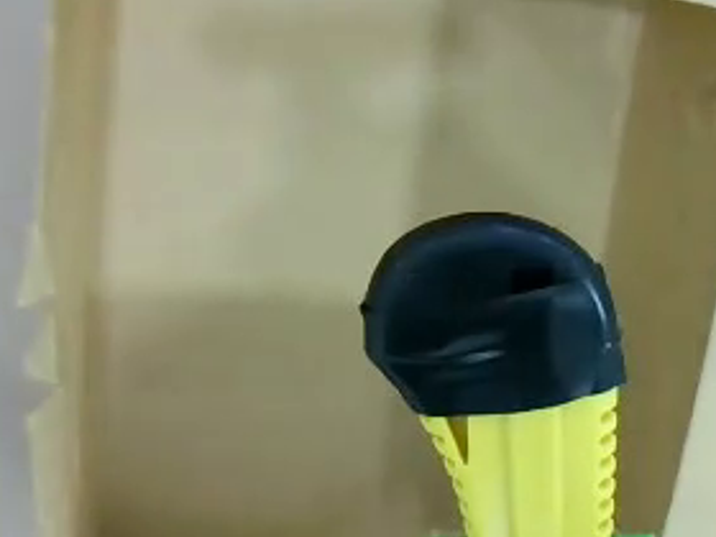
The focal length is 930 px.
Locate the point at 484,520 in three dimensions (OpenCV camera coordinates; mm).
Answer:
(18, 36, 129)

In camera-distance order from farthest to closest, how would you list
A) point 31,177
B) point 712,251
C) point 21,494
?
1. point 21,494
2. point 31,177
3. point 712,251

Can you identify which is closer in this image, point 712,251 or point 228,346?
point 712,251

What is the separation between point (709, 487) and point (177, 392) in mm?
184

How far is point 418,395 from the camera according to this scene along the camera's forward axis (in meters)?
0.125

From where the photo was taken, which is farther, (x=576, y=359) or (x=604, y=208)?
(x=604, y=208)

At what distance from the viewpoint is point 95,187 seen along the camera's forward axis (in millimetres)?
296

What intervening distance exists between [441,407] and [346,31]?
19.8cm

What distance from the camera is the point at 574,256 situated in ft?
0.395

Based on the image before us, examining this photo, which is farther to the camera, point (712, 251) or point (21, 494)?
point (21, 494)

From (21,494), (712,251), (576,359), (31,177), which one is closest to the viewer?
(576,359)

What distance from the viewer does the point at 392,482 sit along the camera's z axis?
0.345 metres

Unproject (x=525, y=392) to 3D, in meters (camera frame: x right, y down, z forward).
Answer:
(0.022, 0.017, 0.122)

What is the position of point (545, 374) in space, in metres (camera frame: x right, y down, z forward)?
(0.025, 0.014, 0.122)

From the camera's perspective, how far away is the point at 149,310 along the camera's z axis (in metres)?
0.318

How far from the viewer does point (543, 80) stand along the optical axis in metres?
0.306

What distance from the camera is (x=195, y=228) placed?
311 mm

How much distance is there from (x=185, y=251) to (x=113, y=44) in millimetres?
73

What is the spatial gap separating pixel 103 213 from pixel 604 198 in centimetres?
17.3

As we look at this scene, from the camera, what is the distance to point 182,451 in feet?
1.091

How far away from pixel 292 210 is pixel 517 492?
0.198 metres

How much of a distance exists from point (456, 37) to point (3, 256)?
0.170 m

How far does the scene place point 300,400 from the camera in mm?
332
